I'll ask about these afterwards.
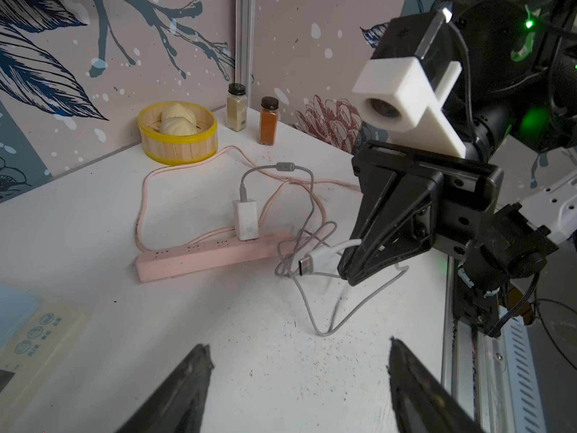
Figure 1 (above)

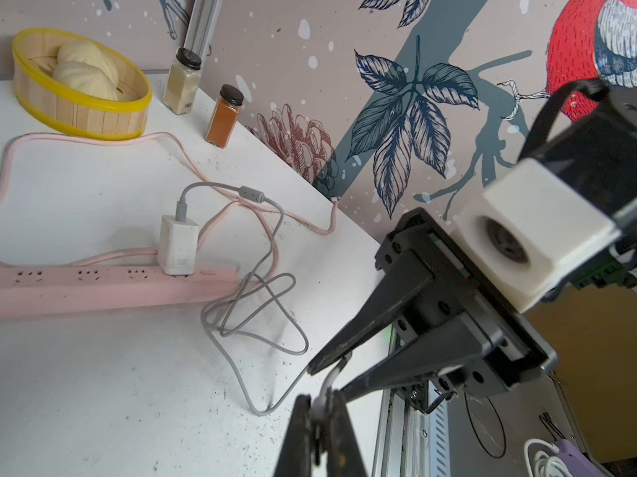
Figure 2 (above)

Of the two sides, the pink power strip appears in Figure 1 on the left.
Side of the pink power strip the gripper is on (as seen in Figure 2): right
